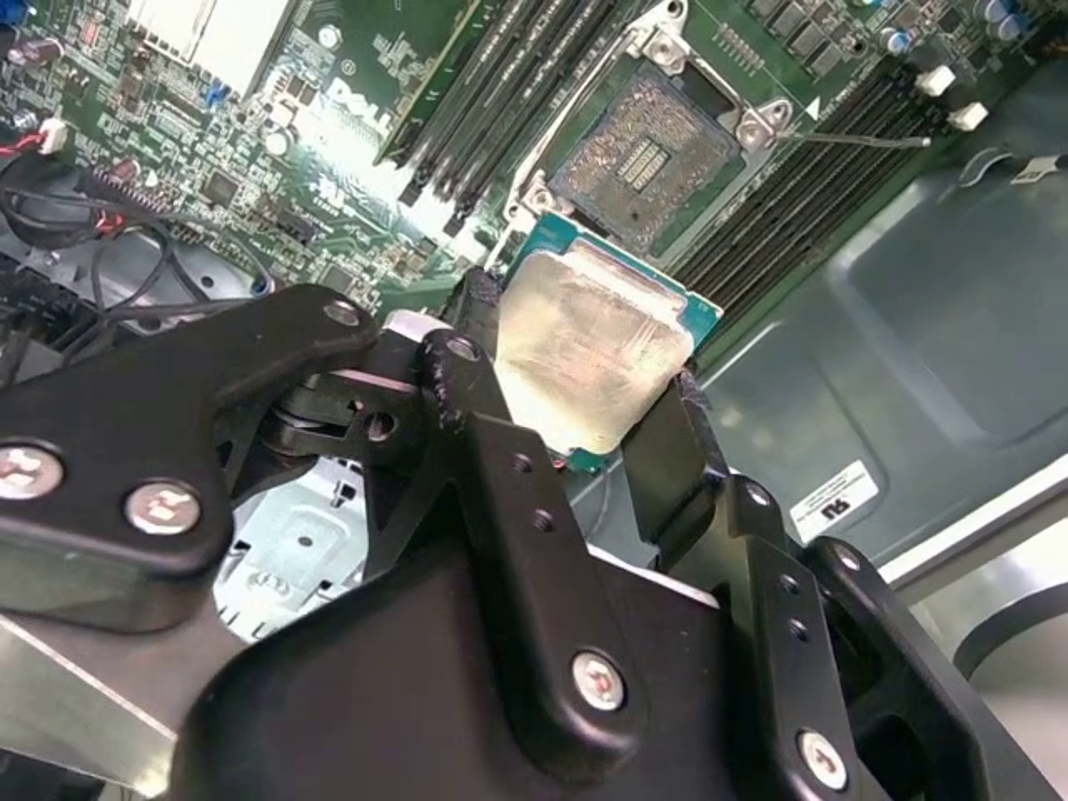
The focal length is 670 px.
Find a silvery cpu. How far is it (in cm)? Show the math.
Pixel: (594, 361)
Edges: (500, 295), (658, 395)
Apparent span = √((658 − 500)² + (395 − 295)²) = 187 px
True span ≈ 4.2 cm
Depth = focal length × true span ÷ apparent span = 670 × 4.2 ÷ 187 = 15.0 cm
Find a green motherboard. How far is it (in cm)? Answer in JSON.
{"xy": [332, 167], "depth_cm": 26.6}
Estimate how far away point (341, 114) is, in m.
0.254
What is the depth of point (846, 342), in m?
0.252
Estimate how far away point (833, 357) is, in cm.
25.4
